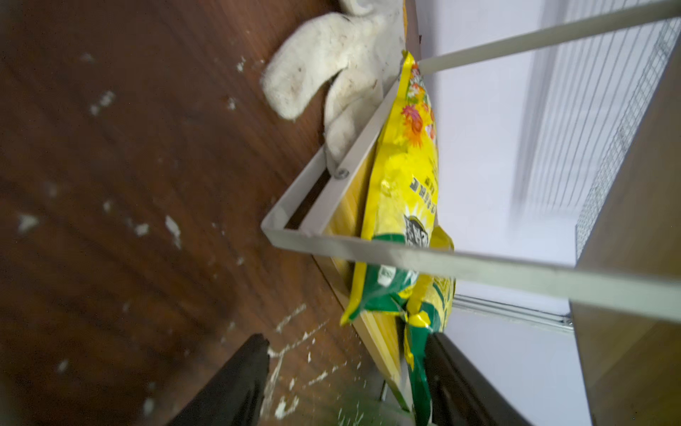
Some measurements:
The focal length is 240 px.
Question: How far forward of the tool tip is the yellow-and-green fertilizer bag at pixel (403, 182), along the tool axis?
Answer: 6.5 centimeters

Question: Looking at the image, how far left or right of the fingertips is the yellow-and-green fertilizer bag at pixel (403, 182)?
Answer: 3.4 centimeters to the right

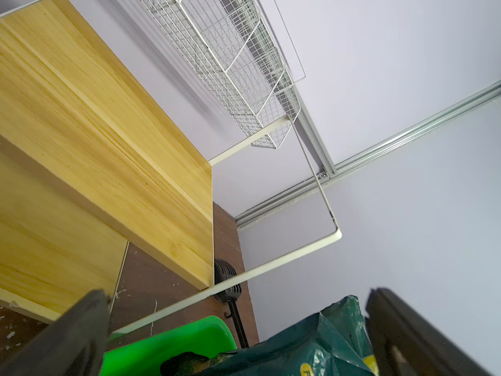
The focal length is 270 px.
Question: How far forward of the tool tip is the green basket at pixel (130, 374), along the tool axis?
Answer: 11.7 centimeters

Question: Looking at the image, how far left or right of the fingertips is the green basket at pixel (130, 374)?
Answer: 12.7 centimeters to the left

